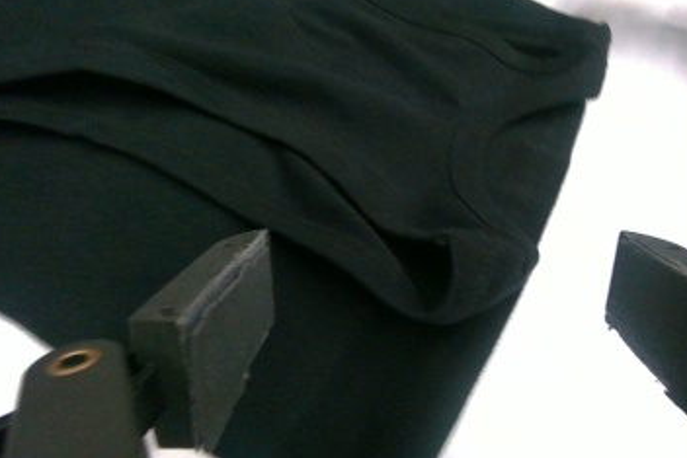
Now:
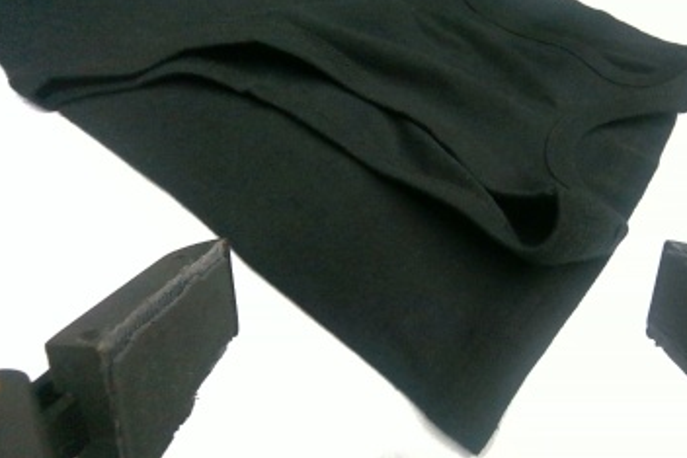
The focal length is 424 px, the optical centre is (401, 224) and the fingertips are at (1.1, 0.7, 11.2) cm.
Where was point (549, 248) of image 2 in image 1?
[447, 310]
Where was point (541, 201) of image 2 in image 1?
[436, 248]
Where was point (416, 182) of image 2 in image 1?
[296, 233]
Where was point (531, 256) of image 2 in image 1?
[429, 320]
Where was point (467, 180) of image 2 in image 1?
[354, 223]
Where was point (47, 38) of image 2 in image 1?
out of view
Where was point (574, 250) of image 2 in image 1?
[476, 303]
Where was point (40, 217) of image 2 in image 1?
out of view
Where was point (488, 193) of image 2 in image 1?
[380, 237]
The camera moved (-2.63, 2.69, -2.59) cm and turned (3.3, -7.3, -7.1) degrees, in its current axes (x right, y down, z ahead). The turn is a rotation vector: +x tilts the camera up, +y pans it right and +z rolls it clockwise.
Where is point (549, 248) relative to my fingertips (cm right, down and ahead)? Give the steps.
Same point in image 1: (447, 310)
Lens distortion: small
Corrected for the turn = (447, 310) rotated by (-3.3, 7.3, 7.1) degrees = (491, 346)
Disparity in y = 346 - 248 = 98 px
Pixels from centre = 346 - 224 = 122 px
Depth = (focal length * move down - pixels from centre * move ahead) / disparity = (424 * 2.69 - 122 * (-2.59)) / 98 = (1140.56 - (-315.98)) / 98 = 1456.54 / 98 = 14.9 cm
Right of the camera = (x - centre x) * depth / focal length = (549 - 401) * 14.9 / 424 = 5.2 cm
Down from the camera = (y - centre y) * depth / focal length = (248 - 224) * 14.9 / 424 = 0.8 cm
Offset = (right, down, depth) - fingertips = (5.2, 0.8, 14.9) - (1.1, 0.7, 11.2) = (4.1, 0.1, 3.7) cm
Between the fingers? no
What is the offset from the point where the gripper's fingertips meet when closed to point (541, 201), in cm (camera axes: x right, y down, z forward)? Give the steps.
Same point in image 1: (436, 248)
Lens distortion: small
Corrected for the turn = (436, 248) rotated by (-3.3, 7.3, 7.1) degrees = (487, 281)
Disparity in y = 281 - 201 = 80 px
Pixels from centre = 281 - 224 = 57 px
Depth = (focal length * move down - pixels from centre * move ahead) / disparity = (424 * 2.69 - 57 * (-2.59)) / 80 = (1140.56 - (-147.63)) / 80 = 1288.19 / 80 = 16.1 cm
Right of the camera = (x - centre x) * depth / focal length = (541 - 401) * 16.1 / 424 = 5.3 cm
Down from the camera = (y - centre y) * depth / focal length = (201 - 224) * 16.1 / 424 = -0.9 cm
Offset = (right, down, depth) - fingertips = (5.3, -0.9, 16.1) - (1.1, 0.7, 11.2) = (4.2, -1.6, 4.9) cm
Between the fingers? no
